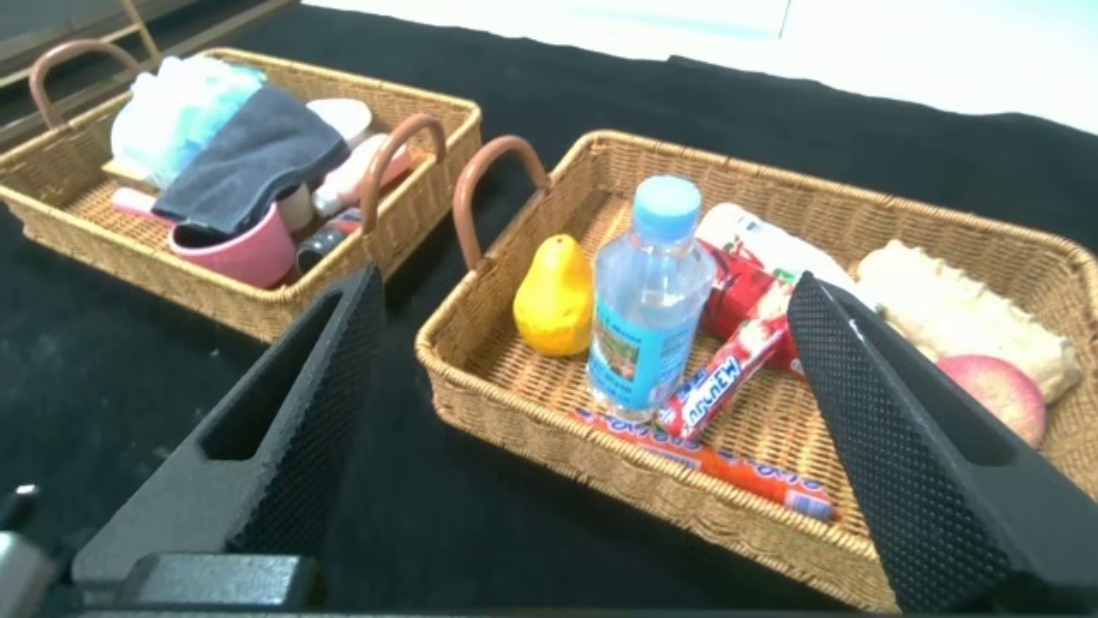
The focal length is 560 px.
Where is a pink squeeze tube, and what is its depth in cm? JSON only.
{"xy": [337, 194], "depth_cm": 53.8}
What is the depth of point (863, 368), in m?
0.100
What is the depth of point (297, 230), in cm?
52.7
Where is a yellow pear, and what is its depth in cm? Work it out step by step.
Position in the image: (555, 299)
Edges: (553, 237), (553, 354)
Apparent span = 354 - 237 = 117 px
True span ≈ 8.4 cm
Distance = focal length × true span / apparent span = 560 × 8.4 / 117 = 40.2 cm
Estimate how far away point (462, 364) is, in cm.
42.2
